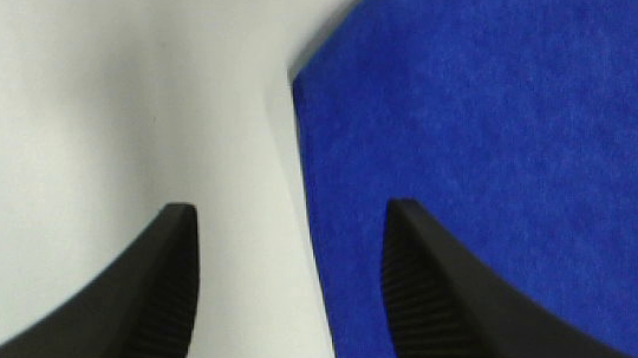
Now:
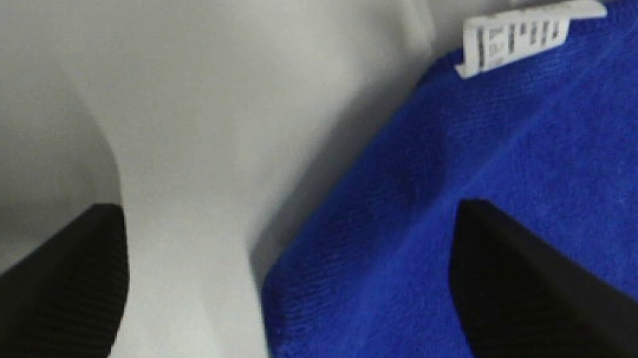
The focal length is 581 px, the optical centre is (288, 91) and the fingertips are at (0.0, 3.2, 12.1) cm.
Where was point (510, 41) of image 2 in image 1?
out of view
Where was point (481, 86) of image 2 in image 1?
out of view
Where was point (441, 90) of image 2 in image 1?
out of view
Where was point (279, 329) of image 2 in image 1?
[302, 106]
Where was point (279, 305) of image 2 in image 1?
[301, 91]
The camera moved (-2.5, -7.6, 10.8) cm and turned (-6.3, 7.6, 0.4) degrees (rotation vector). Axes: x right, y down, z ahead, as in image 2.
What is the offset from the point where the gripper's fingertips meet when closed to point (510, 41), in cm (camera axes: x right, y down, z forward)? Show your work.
In image 1: out of view, so can't triangulate
Depth ≈ 13.1 cm
Right of the camera = (x - centre x) · depth / focal length = (510 - 288) · 13.1 / 581 = 5.0 cm
Down from the camera = (y - centre y) · depth / focal length = (41 - 91) · 13.1 / 581 = -1.1 cm
Offset = (right, down, depth) - fingertips = (5.0, -1.1, 13.1) - (0.0, 3.2, 12.1) = (5.0, -4.3, 1.0) cm
Between the fingers? no
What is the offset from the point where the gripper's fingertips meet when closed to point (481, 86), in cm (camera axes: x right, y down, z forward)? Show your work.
In image 1: out of view, so can't triangulate
Depth ≈ 14.0 cm
Right of the camera = (x - centre x) · depth / focal length = (481 - 288) · 14.0 / 581 = 4.7 cm
Down from the camera = (y - centre y) · depth / focal length = (86 - 91) · 14.0 / 581 = -0.1 cm
Offset = (right, down, depth) - fingertips = (4.7, -0.1, 14.0) - (0.0, 3.2, 12.1) = (4.7, -3.3, 1.9) cm
Between the fingers? no
